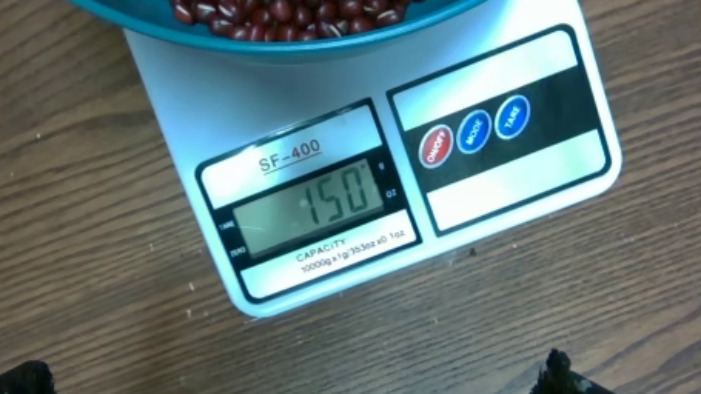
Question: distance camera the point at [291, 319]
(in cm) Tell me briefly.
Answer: The distance between the lens and the point at [291, 319] is 19.8 cm.

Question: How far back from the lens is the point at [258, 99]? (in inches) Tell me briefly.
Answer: The range from the camera to the point at [258, 99] is 6.9 in.

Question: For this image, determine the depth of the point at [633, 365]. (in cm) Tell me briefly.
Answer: Seen from the camera, the point at [633, 365] lies at a depth of 20.5 cm.

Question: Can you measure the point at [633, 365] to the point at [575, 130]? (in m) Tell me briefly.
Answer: Measured point to point, the point at [633, 365] and the point at [575, 130] are 0.098 m apart.

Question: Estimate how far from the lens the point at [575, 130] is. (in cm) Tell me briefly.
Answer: From the viewpoint of this photo, the point at [575, 130] is 18.7 cm away.

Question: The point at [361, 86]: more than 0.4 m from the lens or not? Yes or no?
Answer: no

